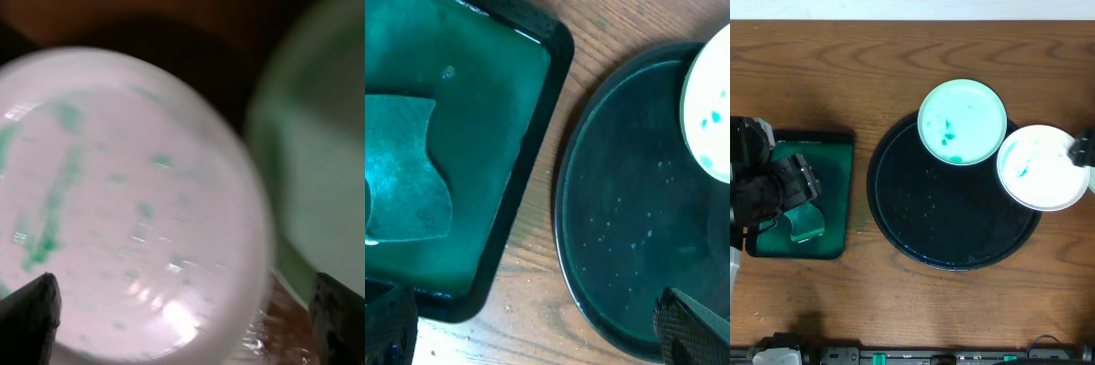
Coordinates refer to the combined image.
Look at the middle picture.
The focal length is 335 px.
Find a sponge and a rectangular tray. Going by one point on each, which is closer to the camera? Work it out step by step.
Sponge: pixel (396, 170), depth: about 26.2 cm
Rectangular tray: pixel (483, 124), depth: about 30.6 cm
Depths: 26.2 < 30.6
Answer: sponge
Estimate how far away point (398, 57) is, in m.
0.278
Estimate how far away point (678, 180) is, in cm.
38.4
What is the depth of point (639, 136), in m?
0.361
